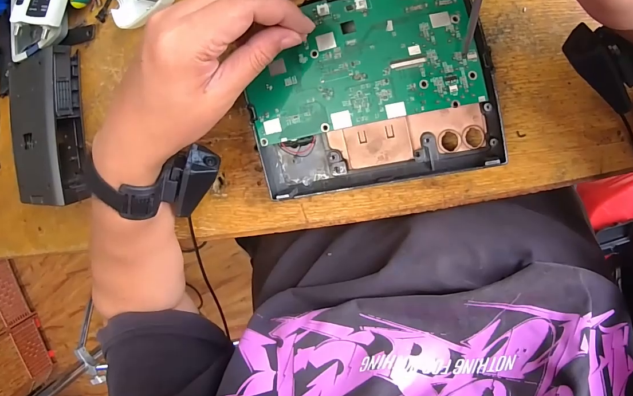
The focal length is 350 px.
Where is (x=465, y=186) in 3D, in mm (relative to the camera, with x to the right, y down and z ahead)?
(119, -9, 264)

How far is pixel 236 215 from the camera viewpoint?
0.330 metres

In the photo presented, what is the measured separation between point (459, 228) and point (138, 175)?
248 millimetres

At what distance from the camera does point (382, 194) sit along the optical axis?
0.285 metres

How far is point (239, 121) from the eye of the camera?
301 millimetres

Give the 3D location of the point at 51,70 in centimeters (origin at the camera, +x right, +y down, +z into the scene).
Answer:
(-29.9, -14.4, 29.6)

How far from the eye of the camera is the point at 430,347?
0.773ft

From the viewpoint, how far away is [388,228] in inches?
11.50

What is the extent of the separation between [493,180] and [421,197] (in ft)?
0.200

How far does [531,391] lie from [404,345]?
0.338ft

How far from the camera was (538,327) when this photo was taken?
0.209m

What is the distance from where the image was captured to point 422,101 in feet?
0.779

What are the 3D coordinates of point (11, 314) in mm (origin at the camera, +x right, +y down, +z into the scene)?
(-2199, 861, 1733)

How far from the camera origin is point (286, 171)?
299 millimetres

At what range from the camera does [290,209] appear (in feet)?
1.026

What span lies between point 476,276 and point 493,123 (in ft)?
0.385

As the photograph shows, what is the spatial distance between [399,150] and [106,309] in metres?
0.330
